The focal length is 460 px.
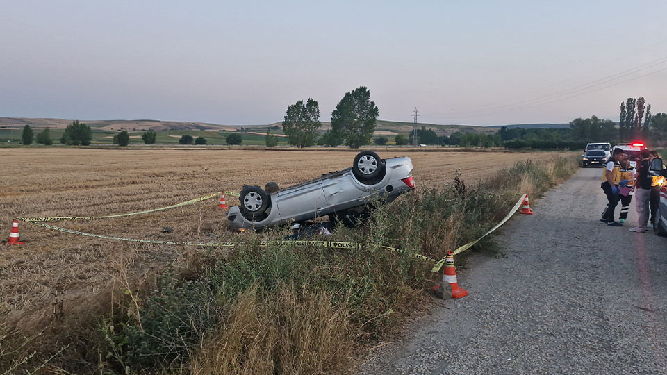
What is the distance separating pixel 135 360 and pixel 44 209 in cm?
961

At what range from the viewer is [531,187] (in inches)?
576

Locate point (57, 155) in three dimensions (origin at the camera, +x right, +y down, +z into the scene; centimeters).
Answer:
(-2169, -254, 3581)

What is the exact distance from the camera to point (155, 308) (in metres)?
3.55

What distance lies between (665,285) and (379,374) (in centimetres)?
445

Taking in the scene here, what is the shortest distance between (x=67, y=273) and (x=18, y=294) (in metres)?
0.84

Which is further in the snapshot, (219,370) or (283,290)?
(283,290)

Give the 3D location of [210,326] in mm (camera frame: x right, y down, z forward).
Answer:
(-917, 1035, 3389)

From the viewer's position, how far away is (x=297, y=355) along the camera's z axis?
3369mm

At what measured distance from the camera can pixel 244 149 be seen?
215 feet

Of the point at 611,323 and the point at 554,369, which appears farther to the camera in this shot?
the point at 611,323

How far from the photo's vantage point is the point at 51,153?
38.4 meters

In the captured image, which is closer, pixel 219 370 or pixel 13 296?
pixel 219 370

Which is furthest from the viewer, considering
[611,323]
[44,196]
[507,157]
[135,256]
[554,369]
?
[507,157]

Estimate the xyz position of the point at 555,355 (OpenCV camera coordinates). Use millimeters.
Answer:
(1889, 1427, 3879)

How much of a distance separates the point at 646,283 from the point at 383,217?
136 inches

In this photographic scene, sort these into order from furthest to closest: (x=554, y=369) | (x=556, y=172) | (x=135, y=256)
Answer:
(x=556, y=172), (x=135, y=256), (x=554, y=369)

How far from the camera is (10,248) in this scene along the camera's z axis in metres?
7.21

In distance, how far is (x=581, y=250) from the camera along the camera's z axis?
7.71 m

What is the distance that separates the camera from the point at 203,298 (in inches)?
148

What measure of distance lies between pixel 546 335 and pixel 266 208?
18.1 feet

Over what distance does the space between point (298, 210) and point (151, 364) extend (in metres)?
5.41

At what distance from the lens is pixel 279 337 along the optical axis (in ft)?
11.4
